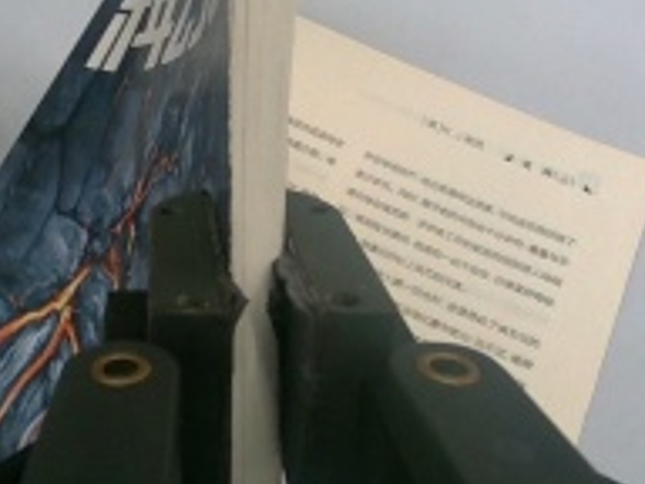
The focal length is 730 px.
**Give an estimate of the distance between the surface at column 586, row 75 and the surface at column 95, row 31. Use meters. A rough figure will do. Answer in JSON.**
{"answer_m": 0.18}

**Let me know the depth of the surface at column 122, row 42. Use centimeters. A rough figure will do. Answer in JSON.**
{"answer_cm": 27}

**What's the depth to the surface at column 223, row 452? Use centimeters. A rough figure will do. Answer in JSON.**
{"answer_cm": 8}

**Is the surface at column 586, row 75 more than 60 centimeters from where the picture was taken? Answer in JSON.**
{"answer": false}

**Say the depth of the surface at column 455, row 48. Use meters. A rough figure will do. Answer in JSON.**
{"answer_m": 0.28}

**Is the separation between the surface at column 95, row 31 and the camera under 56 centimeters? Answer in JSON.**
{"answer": true}

